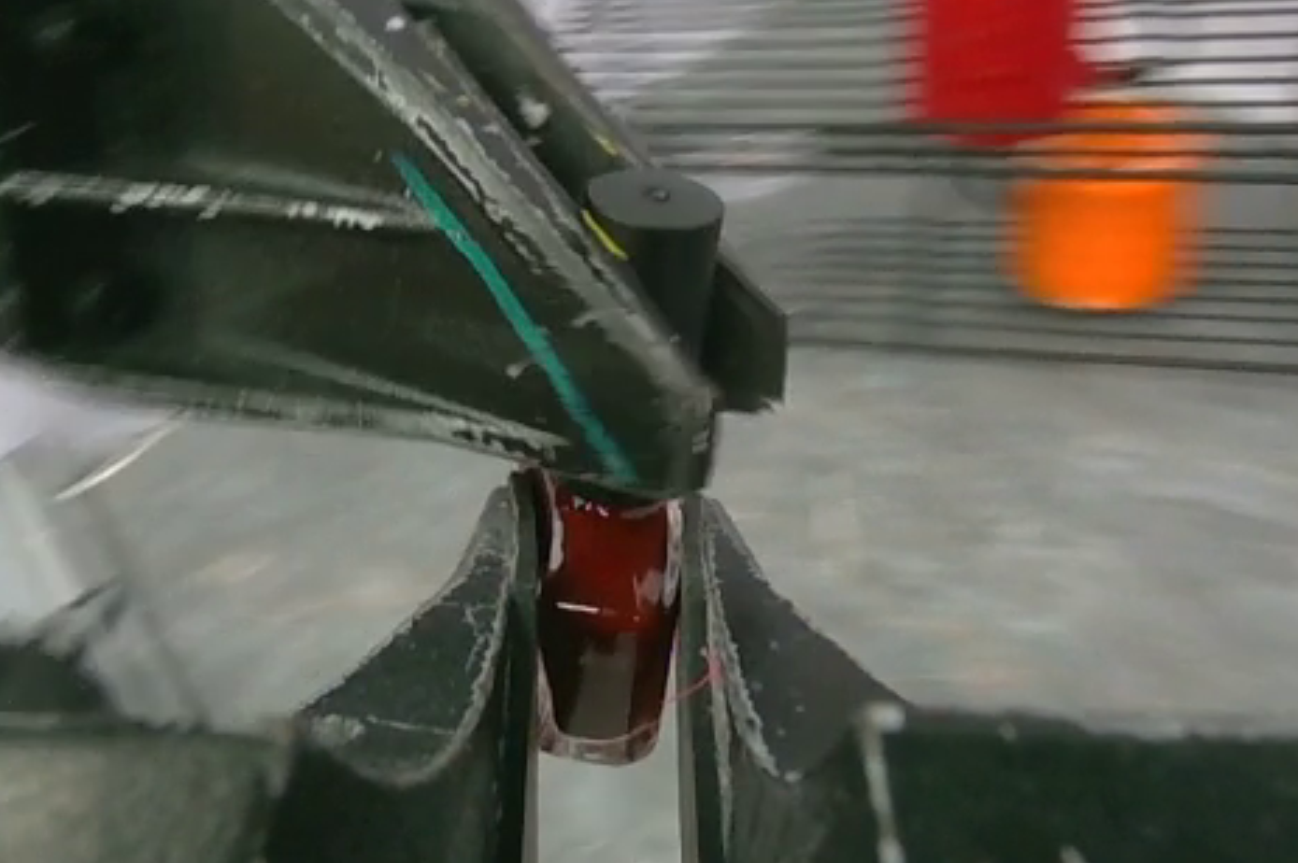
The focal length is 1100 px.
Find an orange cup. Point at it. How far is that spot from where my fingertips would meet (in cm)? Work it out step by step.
Where the fingertips would meet: at (617, 520), depth ≈ 14.9 cm
Orange cup: at (1105, 197), depth ≈ 54.2 cm
Forward = object depth - fingertip depth = 54.2 - 14.9 = 39.3 cm
Right of the fingertips ≈ 23.8 cm
Down from the fingertips ≈ -10.5 cm
Distance = √(forward² + right² + down²) = √(39.3² + 23.8² + (-10.5)²) = 47.1 cm
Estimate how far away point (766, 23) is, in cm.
85.3
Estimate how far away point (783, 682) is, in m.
0.09
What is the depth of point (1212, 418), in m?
0.54
